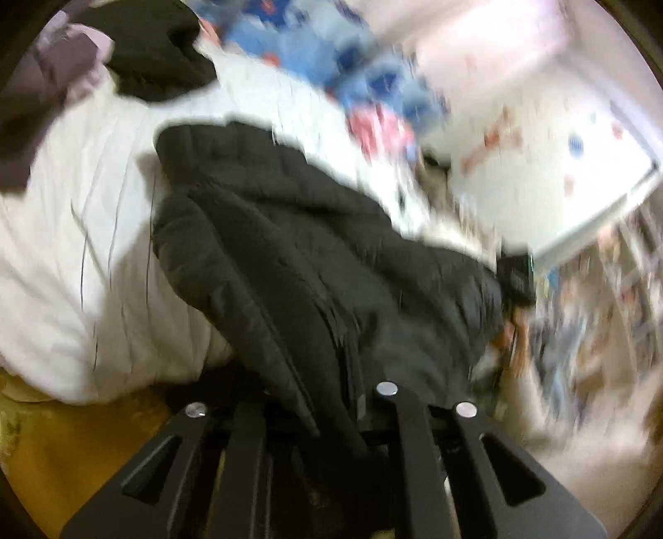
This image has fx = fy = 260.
Tell me the distance from the viewpoint to the spot at (x=335, y=112). Approximately 103 centimeters
Please report the distance between the lens and the spot at (x=516, y=166). Approximately 135 centimeters
If you stretched a string from the spot at (x=504, y=237) straight to the spot at (x=418, y=188), how long would it be? Approximately 83 centimeters
Find the distance between the spot at (x=335, y=112) and the spot at (x=128, y=313). Approximately 118 centimeters
Given 70 centimeters, is the spot at (x=418, y=188) nearer the camera than that? Yes or no? No
depth of the spot at (x=128, y=313) Approximately 21 centimeters
The spot at (x=504, y=237) vs the spot at (x=429, y=174): how much deeper into the scene is the first? Approximately 25 centimeters
